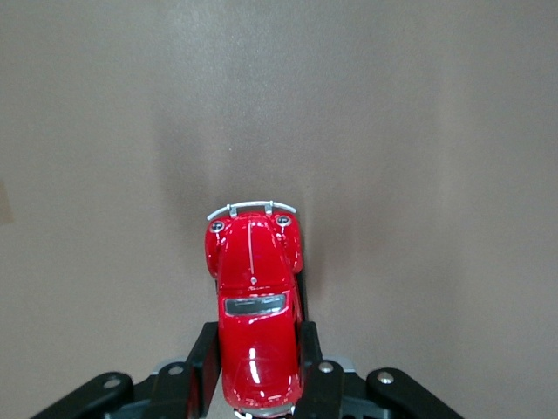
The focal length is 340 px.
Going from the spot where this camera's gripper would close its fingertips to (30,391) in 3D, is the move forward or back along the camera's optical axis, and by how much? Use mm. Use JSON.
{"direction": "forward", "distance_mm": 20}

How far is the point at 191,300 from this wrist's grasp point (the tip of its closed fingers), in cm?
4.3

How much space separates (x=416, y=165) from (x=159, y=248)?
0.447 ft

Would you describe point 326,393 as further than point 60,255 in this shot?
No

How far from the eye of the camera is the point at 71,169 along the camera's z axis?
168 mm

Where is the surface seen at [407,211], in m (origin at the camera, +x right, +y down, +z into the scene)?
(0.063, -0.001, 0.170)

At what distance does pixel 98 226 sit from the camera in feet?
0.563

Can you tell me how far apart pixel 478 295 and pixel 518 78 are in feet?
0.360

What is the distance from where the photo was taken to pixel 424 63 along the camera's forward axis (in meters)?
0.160

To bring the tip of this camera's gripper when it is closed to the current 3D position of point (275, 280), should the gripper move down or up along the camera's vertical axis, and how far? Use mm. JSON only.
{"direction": "up", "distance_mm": 34}

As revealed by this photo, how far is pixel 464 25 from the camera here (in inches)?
6.23

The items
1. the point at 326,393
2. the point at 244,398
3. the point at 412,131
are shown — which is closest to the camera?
the point at 326,393

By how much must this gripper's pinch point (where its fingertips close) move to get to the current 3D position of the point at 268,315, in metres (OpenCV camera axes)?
(0.005, -0.020, -0.024)

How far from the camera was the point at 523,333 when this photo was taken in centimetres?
17.9

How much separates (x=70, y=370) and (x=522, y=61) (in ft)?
0.921

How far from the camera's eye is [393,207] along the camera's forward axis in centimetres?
17.0

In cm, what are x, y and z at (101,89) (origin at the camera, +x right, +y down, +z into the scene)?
(-8.7, -6.0, 16.2)

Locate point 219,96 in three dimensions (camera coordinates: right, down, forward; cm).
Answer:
(-3.0, -5.6, 16.3)

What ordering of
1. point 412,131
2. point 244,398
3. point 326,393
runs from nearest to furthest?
point 326,393, point 244,398, point 412,131

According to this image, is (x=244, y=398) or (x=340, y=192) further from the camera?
(x=340, y=192)

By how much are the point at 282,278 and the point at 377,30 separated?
4.85 inches

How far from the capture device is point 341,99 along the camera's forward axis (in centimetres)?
16.3

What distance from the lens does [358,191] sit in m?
0.169

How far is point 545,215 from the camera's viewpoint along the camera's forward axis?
6.70 inches

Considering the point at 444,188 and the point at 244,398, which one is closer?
the point at 244,398

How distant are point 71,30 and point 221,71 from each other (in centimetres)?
7.4

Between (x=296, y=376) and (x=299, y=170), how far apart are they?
0.095 m
